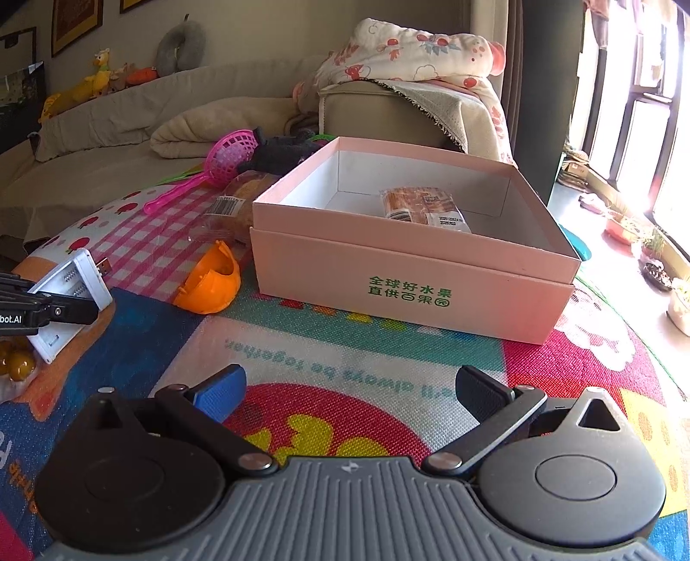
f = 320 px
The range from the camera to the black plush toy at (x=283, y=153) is 30.4cm.
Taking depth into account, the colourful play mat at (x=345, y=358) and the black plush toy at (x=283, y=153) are 22.7cm apart.
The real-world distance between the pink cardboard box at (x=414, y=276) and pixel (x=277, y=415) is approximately 10.6cm.
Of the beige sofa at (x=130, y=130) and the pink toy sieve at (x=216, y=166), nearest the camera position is the pink toy sieve.
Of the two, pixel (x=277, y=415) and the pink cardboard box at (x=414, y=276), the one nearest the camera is pixel (x=277, y=415).
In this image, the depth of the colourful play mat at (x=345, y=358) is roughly 18.0cm.
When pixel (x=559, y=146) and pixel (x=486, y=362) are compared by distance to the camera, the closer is pixel (x=486, y=362).
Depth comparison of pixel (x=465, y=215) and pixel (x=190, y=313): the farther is pixel (x=465, y=215).
